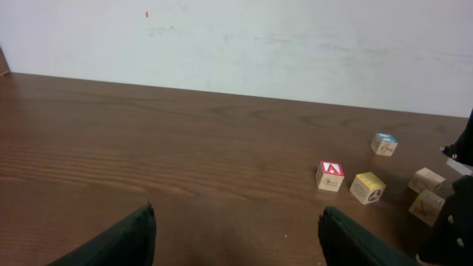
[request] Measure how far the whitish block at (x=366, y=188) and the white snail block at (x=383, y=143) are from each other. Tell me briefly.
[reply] Best guess: 14.8 centimeters.
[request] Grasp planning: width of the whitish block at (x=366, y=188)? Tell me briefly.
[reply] 4.0 centimeters
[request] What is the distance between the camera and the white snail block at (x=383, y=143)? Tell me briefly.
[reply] Maybe 42.9 centimeters.
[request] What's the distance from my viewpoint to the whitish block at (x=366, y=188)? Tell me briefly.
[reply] Approximately 32.3 centimeters.
